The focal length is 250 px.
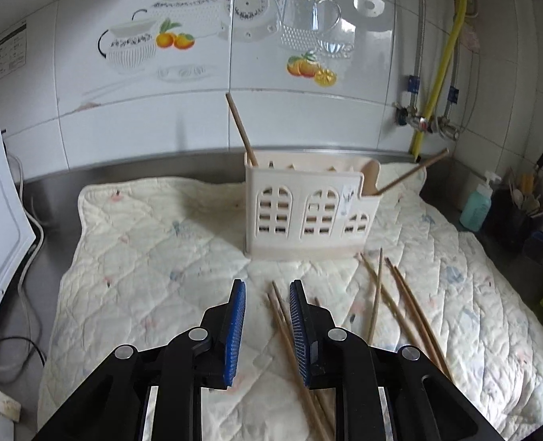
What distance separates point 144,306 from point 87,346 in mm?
97

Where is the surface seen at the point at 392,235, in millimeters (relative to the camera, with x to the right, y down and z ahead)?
(232, 28, 431)

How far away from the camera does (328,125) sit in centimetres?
46.2

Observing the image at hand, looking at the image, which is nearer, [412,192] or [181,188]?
[181,188]

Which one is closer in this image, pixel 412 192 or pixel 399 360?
pixel 399 360

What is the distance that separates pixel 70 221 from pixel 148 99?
0.995 feet

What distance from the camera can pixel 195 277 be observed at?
1.042 feet

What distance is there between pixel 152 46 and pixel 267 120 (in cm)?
25.0

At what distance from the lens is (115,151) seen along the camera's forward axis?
1.230 ft

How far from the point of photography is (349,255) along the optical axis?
1.231 ft

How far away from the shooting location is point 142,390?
0.056 m

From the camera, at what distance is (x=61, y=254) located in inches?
13.10

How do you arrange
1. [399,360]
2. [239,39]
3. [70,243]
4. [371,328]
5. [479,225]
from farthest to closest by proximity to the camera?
[479,225]
[70,243]
[239,39]
[371,328]
[399,360]

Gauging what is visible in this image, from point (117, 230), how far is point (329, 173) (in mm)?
371

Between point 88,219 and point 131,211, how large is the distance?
0.097 m

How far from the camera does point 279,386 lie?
0.205 metres

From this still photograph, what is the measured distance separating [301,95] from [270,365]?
431 mm

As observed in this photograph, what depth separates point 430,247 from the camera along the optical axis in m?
0.403

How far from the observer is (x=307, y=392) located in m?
0.199

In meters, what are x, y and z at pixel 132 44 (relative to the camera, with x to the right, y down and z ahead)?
(-0.226, -0.292, 0.279)

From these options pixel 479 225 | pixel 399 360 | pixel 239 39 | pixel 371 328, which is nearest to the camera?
pixel 399 360

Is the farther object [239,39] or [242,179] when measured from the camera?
[242,179]

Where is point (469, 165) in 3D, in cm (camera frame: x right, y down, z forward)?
(58.4, -16.5, 53.9)
